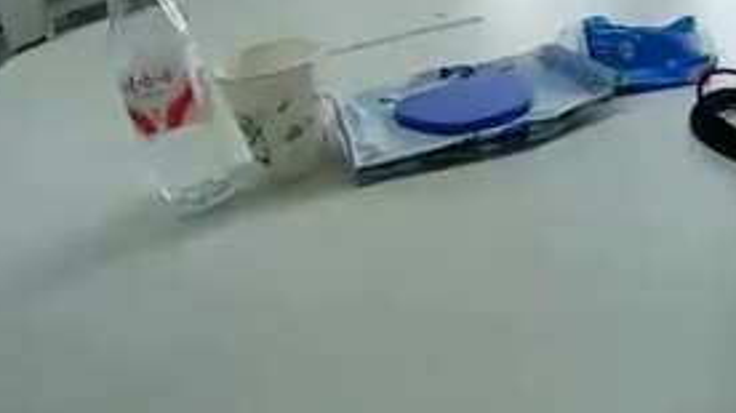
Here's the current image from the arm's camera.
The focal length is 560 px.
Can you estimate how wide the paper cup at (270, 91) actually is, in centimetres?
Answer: 5.7 centimetres
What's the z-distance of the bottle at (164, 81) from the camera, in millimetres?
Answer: 314 millimetres
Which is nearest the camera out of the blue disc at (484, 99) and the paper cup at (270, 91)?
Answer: the paper cup
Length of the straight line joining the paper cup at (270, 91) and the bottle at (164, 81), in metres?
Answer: 0.067 metres
